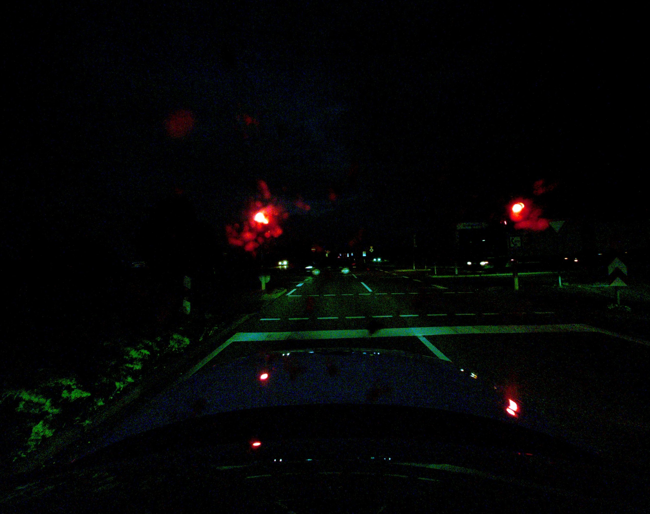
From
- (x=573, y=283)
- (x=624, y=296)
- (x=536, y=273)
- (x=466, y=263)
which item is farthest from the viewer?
(x=466, y=263)

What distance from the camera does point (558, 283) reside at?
1187cm

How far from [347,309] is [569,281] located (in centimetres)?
1291

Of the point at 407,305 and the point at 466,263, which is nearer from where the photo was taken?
the point at 407,305

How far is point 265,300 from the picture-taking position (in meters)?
8.82

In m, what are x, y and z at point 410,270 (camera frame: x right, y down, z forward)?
(8.39, 1.54, 25.04)

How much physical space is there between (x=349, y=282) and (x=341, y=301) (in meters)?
6.05

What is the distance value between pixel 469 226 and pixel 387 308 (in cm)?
1393

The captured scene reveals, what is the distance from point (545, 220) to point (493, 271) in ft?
36.8

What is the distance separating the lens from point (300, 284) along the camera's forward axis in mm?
14235

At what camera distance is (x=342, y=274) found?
21.3 m

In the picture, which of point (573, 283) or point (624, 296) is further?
point (573, 283)

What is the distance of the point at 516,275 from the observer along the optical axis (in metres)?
16.2

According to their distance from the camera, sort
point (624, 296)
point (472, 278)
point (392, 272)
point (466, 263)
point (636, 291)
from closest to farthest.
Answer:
point (624, 296) → point (636, 291) → point (472, 278) → point (392, 272) → point (466, 263)

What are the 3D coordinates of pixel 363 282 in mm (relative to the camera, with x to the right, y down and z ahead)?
(2000, 1561, 14239)

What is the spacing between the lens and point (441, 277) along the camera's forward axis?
16.7m

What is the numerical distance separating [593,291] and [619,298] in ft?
5.21

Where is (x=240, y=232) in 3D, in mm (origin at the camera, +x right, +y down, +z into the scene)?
(-13032, -3321, 35622)

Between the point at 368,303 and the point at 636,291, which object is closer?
the point at 368,303

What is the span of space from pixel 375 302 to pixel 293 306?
2.68 metres

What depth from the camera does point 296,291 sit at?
11118mm

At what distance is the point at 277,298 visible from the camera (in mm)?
9425

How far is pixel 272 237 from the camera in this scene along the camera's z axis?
11.0m
